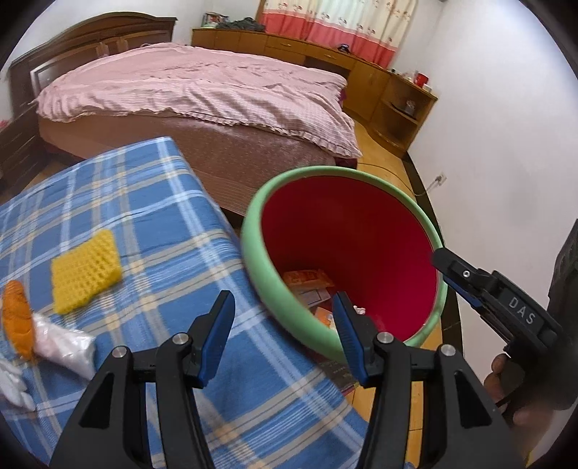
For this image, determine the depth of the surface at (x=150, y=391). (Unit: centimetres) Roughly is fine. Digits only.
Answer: 11
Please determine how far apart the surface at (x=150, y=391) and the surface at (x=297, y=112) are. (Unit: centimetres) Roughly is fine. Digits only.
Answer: 68
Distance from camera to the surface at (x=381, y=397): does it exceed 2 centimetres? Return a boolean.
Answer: True
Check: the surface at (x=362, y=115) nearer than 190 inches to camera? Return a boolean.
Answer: True
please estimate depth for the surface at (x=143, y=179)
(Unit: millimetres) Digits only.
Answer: 228
